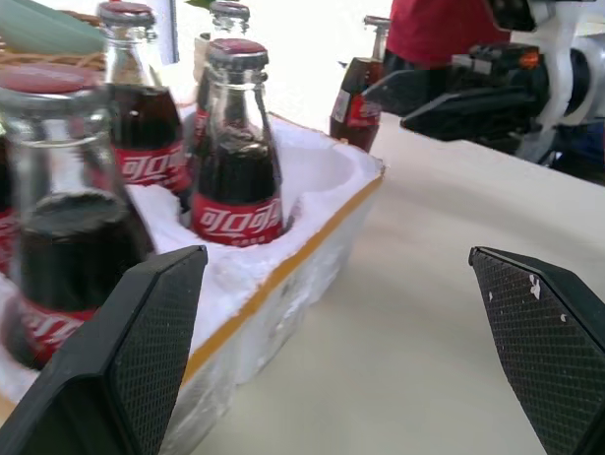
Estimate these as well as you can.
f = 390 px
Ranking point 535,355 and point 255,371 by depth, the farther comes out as point 255,371.
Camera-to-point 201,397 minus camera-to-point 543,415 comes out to 4.5 inches.
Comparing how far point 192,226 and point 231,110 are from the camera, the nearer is point 231,110.
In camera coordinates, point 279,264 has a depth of 7.4 inches.
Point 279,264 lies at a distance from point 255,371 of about 3.6 inches.
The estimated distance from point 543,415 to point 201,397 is 6.1 inches.
